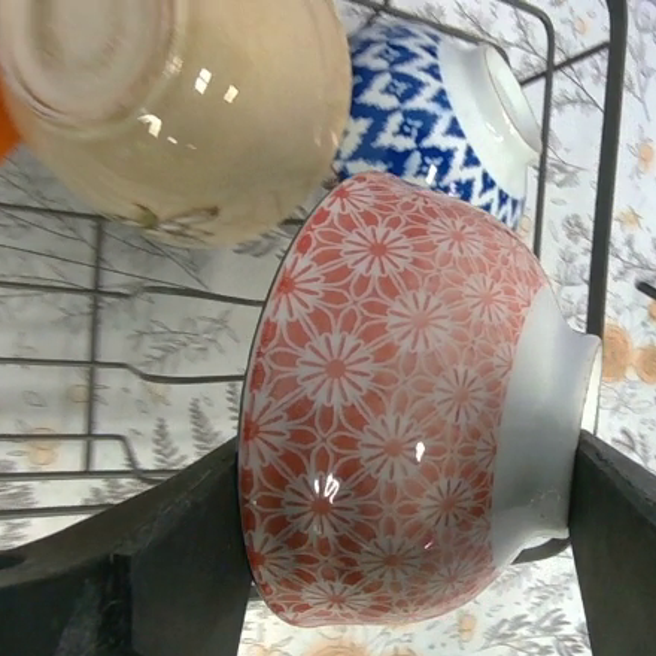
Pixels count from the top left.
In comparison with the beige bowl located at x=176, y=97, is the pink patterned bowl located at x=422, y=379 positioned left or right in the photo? right
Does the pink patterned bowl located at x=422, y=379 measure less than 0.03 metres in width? no
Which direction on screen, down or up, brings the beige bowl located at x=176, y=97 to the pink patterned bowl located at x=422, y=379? down
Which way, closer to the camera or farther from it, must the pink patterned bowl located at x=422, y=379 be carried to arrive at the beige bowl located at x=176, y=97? farther
